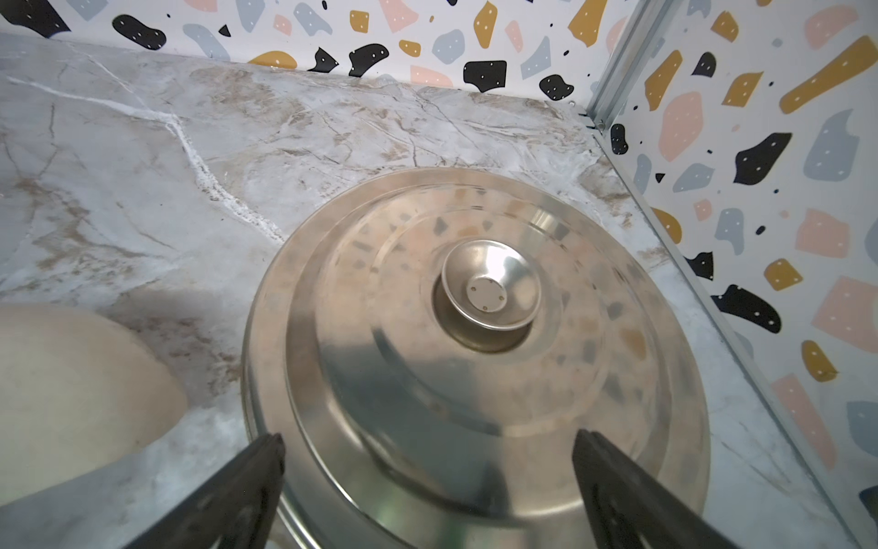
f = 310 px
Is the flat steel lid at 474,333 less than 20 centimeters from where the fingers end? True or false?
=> true
